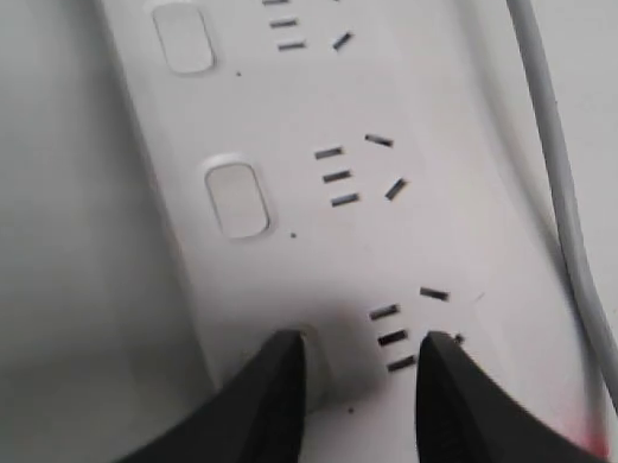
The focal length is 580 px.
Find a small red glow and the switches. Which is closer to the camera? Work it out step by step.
Small red glow: pixel (587, 430), depth ≈ 18.6 cm
Switches: pixel (239, 196), depth ≈ 13.7 cm
Compare the depths: 13.7 < 18.6
Closer: switches
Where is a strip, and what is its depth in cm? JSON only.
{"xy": [333, 254], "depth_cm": 14.2}
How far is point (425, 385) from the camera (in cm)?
10.8
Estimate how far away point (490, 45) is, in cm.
20.5
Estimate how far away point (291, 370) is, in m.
0.102
